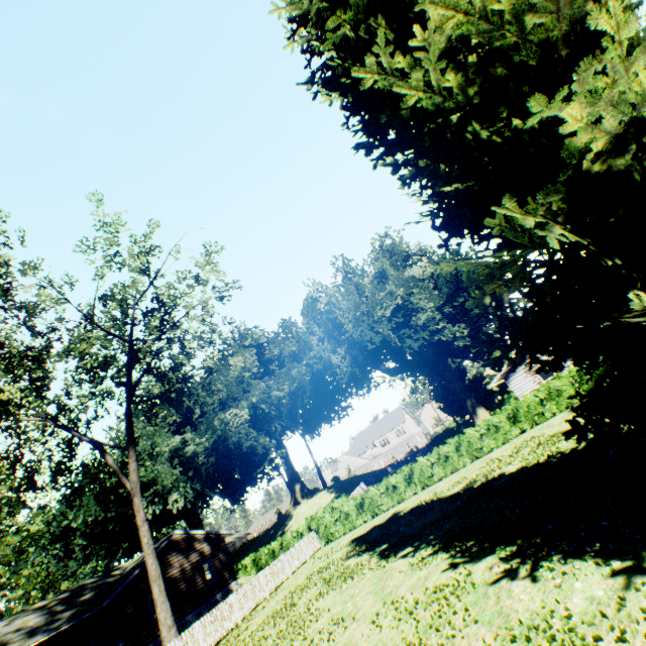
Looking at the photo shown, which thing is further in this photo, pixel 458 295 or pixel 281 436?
pixel 281 436

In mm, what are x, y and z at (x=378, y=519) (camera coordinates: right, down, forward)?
(3909, 13951, 22953)

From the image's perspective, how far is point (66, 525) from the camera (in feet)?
114

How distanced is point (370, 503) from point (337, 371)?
497 inches

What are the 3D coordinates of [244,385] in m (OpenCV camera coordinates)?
(-10.69, 8.48, 44.12)

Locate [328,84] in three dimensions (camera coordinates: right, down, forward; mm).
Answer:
(201, -8661, 11719)

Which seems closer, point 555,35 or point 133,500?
point 555,35

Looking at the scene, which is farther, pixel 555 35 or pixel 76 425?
pixel 76 425

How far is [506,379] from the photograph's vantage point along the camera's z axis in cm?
2578

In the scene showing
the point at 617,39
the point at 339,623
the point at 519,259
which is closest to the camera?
the point at 617,39

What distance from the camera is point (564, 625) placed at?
4734 millimetres

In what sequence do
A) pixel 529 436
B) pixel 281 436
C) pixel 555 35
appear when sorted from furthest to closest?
pixel 281 436, pixel 529 436, pixel 555 35

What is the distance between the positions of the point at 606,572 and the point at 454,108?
9453 mm

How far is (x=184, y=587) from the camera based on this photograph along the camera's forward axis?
81.1 ft

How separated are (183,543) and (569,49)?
116ft

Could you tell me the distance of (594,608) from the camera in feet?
15.5

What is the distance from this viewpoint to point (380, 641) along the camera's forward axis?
7309 millimetres

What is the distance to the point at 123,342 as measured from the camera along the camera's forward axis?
20.2m

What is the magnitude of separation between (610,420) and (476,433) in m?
17.9

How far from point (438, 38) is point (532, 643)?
12467 mm

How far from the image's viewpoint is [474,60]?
684 cm

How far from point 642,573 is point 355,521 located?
23020mm

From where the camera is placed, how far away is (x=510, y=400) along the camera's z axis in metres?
46.4
